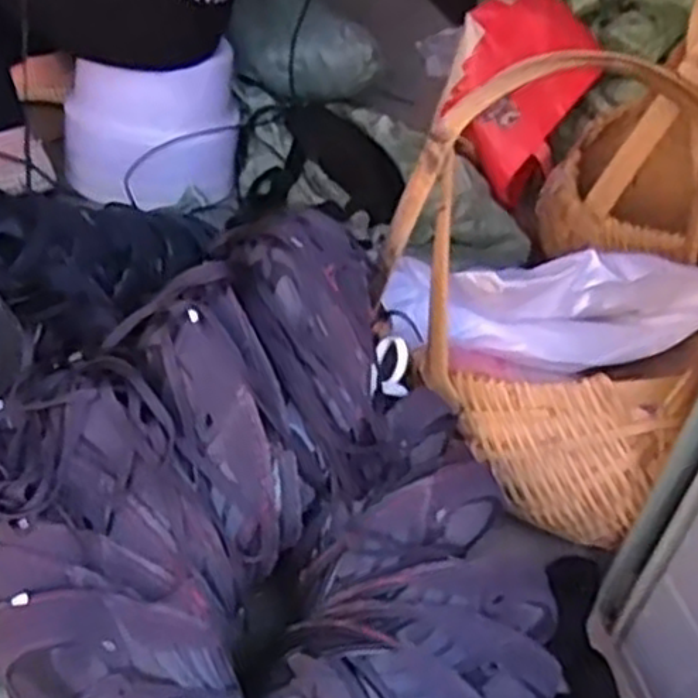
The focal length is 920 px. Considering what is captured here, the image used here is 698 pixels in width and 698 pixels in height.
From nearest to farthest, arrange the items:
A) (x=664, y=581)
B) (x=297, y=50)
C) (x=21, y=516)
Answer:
(x=21, y=516)
(x=664, y=581)
(x=297, y=50)

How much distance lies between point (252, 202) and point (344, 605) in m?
0.817

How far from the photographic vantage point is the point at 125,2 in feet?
3.985

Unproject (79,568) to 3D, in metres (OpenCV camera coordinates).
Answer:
(-0.173, 0.141, 0.574)

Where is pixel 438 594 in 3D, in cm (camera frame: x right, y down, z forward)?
(6.7, 18.6, 69.7)

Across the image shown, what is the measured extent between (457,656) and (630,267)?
44.3cm

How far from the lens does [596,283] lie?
0.918 metres

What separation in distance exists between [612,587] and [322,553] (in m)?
0.307

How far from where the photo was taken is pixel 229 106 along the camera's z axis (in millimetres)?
1385

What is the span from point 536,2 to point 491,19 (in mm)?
74

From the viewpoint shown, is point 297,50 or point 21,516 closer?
point 21,516

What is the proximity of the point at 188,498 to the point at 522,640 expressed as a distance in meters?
0.292

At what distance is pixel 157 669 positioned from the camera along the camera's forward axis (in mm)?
575

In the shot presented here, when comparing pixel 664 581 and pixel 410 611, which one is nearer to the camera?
pixel 410 611

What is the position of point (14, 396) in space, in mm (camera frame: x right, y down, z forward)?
(-249, 35, 666)

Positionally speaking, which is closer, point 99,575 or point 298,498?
point 99,575

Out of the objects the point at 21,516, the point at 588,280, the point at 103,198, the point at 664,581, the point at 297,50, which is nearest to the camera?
the point at 21,516

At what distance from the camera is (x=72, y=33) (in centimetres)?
120.1

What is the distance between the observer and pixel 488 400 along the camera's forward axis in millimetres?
820

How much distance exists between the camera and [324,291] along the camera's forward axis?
2.339 ft

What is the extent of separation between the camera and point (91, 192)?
133.0 cm

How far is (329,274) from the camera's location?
721mm

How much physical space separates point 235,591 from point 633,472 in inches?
15.71
